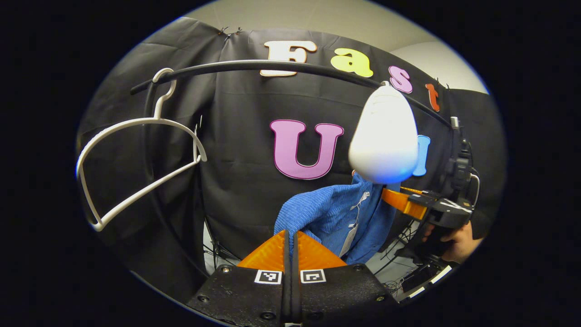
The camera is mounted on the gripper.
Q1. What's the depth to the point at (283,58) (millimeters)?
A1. 492 mm.

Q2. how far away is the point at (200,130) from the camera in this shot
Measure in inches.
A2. 21.8 in.

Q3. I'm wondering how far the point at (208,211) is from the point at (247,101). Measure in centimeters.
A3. 65.5 cm.

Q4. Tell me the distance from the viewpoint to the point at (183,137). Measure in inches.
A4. 17.1 in.

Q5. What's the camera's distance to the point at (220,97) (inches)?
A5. 20.9 in.

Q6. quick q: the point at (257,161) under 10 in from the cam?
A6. No.

